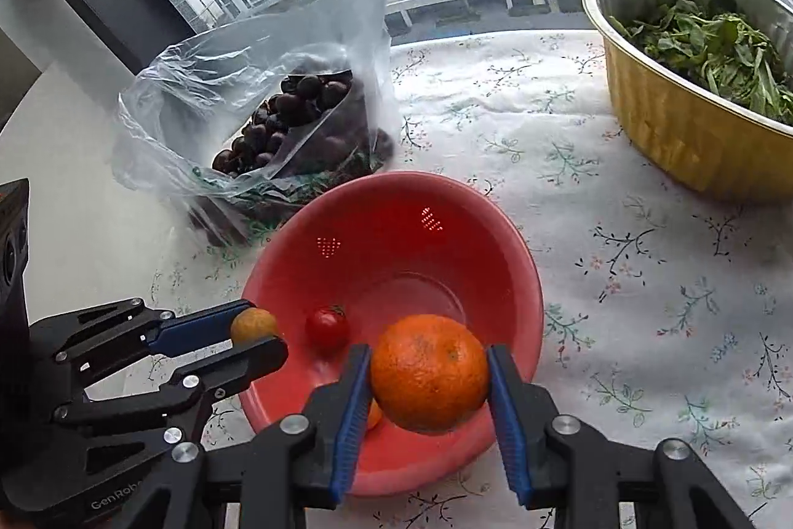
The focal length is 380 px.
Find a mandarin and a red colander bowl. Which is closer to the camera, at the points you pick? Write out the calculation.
Mandarin: pixel (428, 369), depth ≈ 10.4 cm
Red colander bowl: pixel (387, 246), depth ≈ 26.9 cm
Depths: 10.4 < 26.9
Closer: mandarin
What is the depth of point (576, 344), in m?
0.21
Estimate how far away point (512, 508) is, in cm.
18.2
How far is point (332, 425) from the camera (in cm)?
8.1
